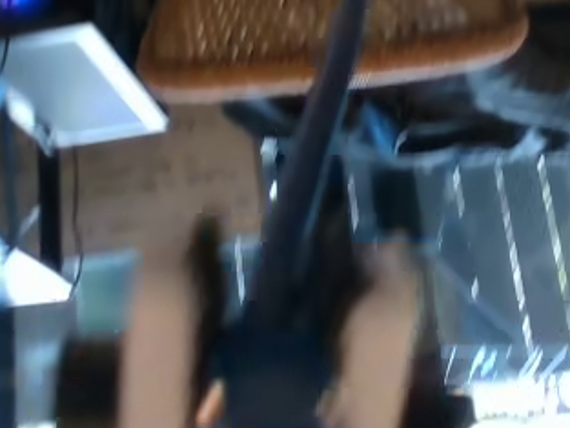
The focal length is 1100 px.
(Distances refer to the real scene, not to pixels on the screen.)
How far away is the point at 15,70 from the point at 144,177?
752mm

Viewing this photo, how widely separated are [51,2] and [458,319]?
5.663 feet

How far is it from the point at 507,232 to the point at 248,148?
37.68 inches

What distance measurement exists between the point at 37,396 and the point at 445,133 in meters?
1.217

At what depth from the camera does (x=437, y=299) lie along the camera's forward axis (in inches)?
120.98

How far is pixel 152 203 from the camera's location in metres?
2.493

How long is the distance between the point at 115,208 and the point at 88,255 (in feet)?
0.404

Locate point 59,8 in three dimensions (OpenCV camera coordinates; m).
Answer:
(-0.341, -0.311, 1.663)

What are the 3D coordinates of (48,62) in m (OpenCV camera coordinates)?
(-0.381, -0.243, 1.770)

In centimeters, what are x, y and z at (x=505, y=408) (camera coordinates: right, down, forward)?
(56.7, 50.1, 289.4)

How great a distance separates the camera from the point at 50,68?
1786 mm

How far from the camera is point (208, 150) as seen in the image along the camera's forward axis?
8.188 feet

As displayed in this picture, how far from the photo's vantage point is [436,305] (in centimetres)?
307.0

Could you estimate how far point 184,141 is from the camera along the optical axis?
98.75 inches

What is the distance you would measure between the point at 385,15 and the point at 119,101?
71.4 centimetres

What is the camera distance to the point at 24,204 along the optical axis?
7.378ft

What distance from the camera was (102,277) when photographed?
2.630m

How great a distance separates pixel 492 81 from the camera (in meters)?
1.901
